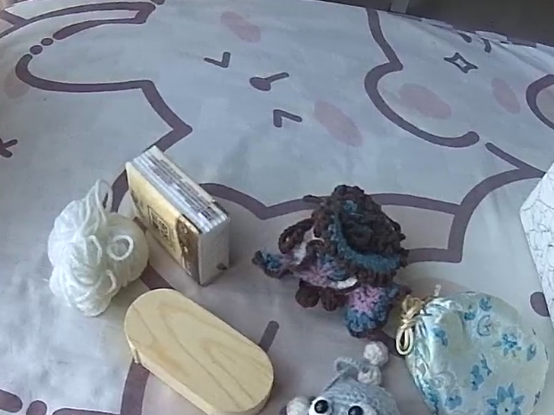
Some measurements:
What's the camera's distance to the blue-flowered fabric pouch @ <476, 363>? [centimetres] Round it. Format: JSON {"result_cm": 31}
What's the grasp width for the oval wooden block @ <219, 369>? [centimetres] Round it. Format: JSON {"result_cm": 5}
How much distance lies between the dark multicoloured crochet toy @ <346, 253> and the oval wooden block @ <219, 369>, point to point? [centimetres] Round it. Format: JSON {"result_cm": 9}
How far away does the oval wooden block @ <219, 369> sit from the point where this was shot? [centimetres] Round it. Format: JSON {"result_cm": 30}
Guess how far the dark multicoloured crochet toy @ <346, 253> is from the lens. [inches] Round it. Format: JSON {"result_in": 12}
